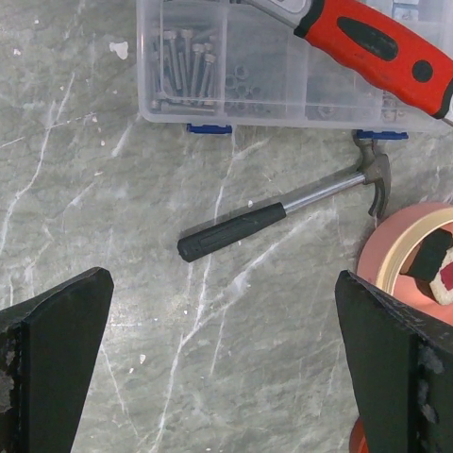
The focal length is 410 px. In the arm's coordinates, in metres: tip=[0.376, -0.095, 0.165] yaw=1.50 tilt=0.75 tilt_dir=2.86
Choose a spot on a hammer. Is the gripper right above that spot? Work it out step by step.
Hammer: pixel (232, 230)
Where the gripper would land: (189, 220)
Error right in the image ~ 0.029 m
Error up in the image ~ -0.006 m
Image right, in the arm's axes = (cos(yaw), sin(yaw)) = (cos(1.50), sin(1.50)) = (0.071, 0.997)
Image up, in the arm's axes = (-sin(yaw), cos(yaw)) = (-0.997, 0.071)
Move = error right * image right + error up * image up = 0.029 * (0.071, 0.997) + (-0.006) * (-0.997, 0.071) = (0.008, 0.028) m
New position = tip + move = (0.376, -0.095) + (0.008, 0.028) = (0.384, -0.067) m
Distance to move = sqrt(0.008**2 + 0.028**2) = 0.029 m
Lined up (within 0.02 m)? 0.029 >= 0.02, so no
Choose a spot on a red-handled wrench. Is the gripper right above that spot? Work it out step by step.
Red-handled wrench: pixel (371, 44)
Where the gripper would land: (189, 220)
Error right in the image ~ 0.098 m
Error up in the image ~ 0.110 m
Image right, in the arm's axes = (cos(yaw), sin(yaw)) = (cos(1.50), sin(1.50)) = (0.071, 0.997)
Image up, in the arm's axes = (-sin(yaw), cos(yaw)) = (-0.997, 0.071)
Move = error right * image right + error up * image up = 0.098 * (0.071, 0.997) + 0.110 * (-0.997, 0.071) = (-0.103, 0.106) m
New position = tip + move = (0.376, -0.095) + (-0.103, 0.106) = (0.273, 0.011) m
Distance to move = sqrt((-0.103)**2 + 0.106**2) = 0.148 m
Lined up (within 0.02 m)? 0.148 >= 0.02, so no
